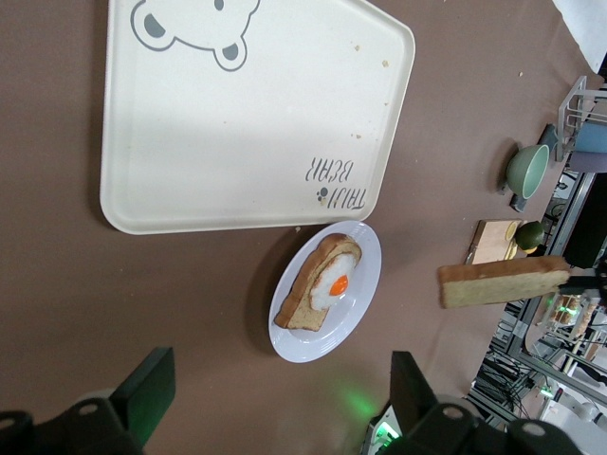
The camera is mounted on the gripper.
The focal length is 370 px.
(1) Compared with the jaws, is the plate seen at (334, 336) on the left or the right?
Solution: right
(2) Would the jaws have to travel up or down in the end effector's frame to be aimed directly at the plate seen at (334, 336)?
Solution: down
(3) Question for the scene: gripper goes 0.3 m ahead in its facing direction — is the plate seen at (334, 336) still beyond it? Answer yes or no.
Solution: yes
